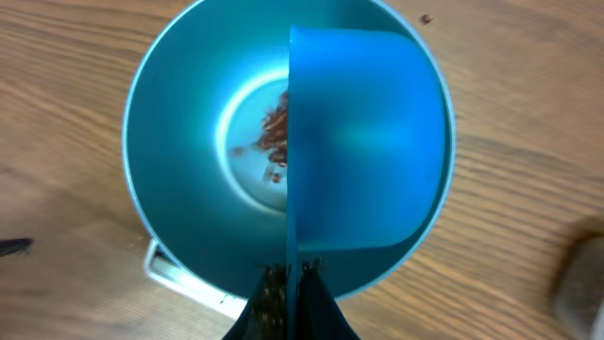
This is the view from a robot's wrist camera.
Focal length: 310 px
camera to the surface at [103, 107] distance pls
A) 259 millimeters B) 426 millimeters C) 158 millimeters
A) 259 millimeters
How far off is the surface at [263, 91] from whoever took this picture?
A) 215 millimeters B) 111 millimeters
A) 215 millimeters
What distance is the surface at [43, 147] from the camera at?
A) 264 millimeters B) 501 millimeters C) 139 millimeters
A) 264 millimeters
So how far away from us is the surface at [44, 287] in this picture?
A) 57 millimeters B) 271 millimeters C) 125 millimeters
B) 271 millimeters
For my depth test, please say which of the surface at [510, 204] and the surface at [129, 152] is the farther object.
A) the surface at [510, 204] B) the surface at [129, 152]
A) the surface at [510, 204]
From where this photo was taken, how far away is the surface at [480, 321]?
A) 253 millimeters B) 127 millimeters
A) 253 millimeters
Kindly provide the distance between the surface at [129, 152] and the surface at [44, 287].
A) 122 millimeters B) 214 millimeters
B) 214 millimeters
